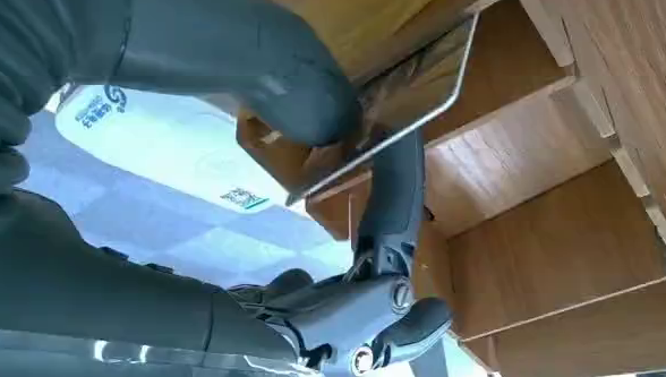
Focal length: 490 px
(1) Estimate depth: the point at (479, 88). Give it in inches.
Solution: 5.4 inches
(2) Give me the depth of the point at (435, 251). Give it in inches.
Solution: 9.2 inches
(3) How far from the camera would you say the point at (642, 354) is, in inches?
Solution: 7.3 inches
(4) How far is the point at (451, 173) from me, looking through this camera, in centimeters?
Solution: 21.2 centimeters
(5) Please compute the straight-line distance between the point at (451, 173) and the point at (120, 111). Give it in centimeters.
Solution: 14.6 centimeters
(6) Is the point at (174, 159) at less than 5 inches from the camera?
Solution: no
